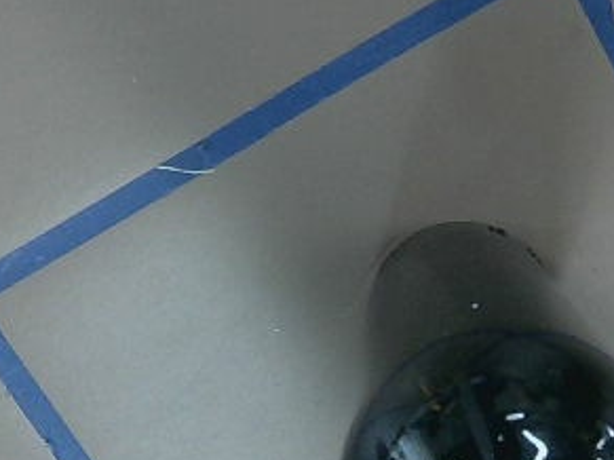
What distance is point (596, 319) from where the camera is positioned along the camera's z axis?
345mm

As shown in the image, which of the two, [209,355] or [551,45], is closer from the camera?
[551,45]

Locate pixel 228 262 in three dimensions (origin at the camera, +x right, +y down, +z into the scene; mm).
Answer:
(-27, 11, 352)

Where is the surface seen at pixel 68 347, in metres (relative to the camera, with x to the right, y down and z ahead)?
(-0.083, 0.041, 0.363)

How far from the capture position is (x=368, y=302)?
346mm

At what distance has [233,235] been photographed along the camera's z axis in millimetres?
350

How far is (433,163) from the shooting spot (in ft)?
1.113

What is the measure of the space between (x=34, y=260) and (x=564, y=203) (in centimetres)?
18.6

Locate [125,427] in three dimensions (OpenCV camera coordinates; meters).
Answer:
(-0.064, 0.071, 0.367)

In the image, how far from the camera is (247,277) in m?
0.353

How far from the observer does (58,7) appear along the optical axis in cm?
33.9

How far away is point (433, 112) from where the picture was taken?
336 mm

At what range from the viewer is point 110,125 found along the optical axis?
346 millimetres

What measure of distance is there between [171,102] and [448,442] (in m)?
0.188

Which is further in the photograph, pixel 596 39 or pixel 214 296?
pixel 214 296

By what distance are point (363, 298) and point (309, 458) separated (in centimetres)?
6.4

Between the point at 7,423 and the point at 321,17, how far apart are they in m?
0.183

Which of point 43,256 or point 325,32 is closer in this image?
point 325,32

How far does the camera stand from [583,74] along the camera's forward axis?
1.079 ft

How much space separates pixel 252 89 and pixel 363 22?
4.5 cm

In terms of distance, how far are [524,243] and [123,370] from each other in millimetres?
150
